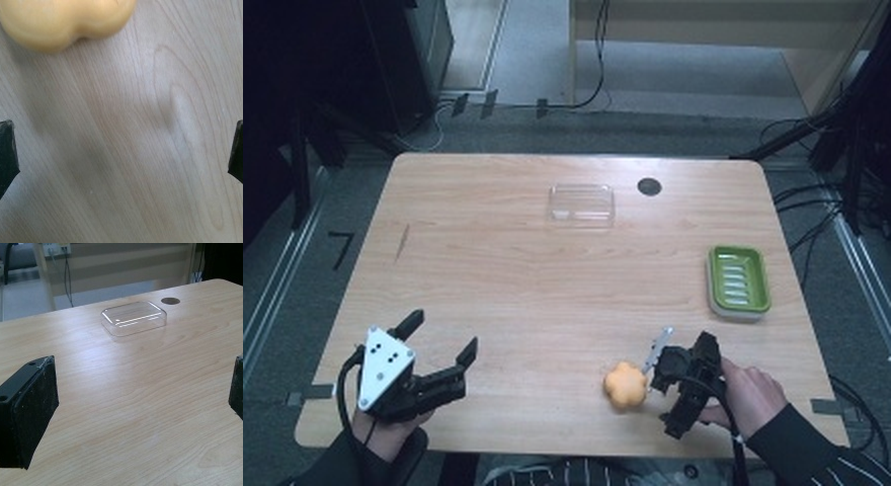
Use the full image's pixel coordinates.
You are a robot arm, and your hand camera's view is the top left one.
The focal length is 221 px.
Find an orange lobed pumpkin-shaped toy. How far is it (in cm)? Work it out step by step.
Position in the image: (64, 20)
Opposite edges: (2, 26), (123, 26)
Size in the image = 123 - 2 = 121 px
Actual size ≈ 4.3 cm
Depth = focal length * actual size / size in the image = 221 * 4.3 / 121 = 7.9 cm
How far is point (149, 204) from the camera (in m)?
0.134
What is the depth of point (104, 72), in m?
0.114
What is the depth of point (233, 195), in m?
0.142
